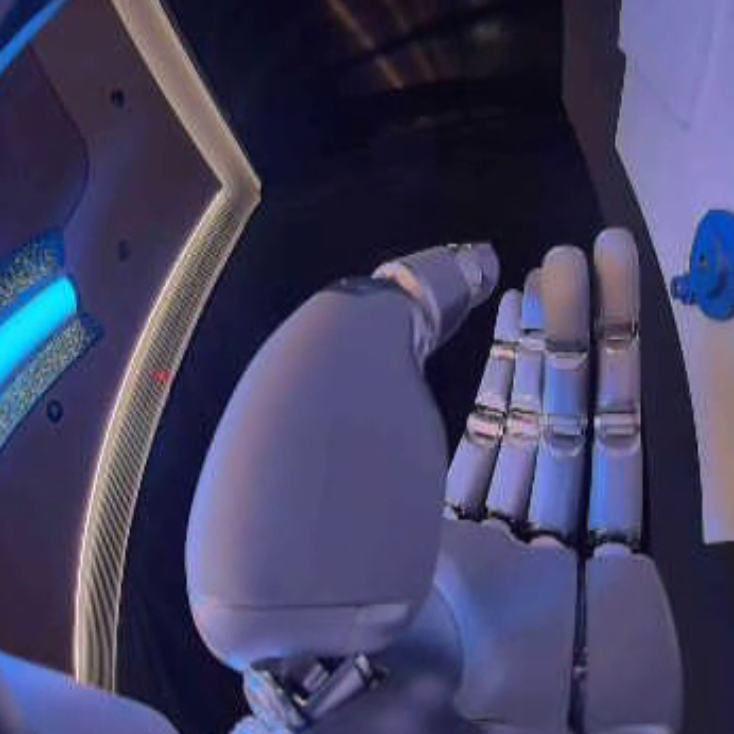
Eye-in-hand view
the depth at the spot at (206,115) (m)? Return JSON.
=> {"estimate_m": 1.37}
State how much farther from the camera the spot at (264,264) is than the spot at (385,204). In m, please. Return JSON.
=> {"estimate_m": 0.29}
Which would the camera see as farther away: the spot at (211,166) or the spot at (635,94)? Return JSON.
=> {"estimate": "spot at (211,166)"}
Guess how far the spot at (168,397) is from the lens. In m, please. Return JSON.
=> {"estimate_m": 1.34}
